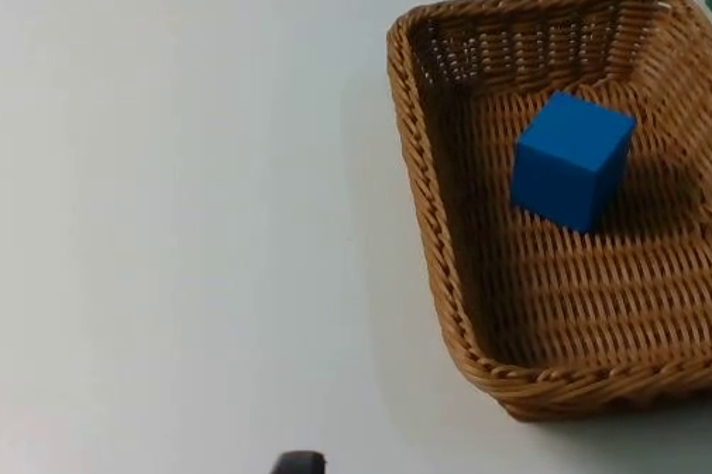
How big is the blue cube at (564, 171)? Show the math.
Actual size ≈ 7.1 cm
Endpoints: (548, 219), (590, 102)
Apparent size = sqrt((590 - 548)^2 + (219 - 102)^2) = 124 px
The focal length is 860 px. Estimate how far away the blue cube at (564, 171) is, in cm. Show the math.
Depth = focal length * actual size / apparent size = 860 * 7.1 / 124 = 49.2 cm
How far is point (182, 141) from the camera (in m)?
0.59
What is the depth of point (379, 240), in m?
0.53
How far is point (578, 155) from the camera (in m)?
0.47
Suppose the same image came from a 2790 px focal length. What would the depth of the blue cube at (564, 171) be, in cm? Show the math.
Depth = focal length * actual size / apparent size = 2790 * 7.1 / 124 = 159.8 cm
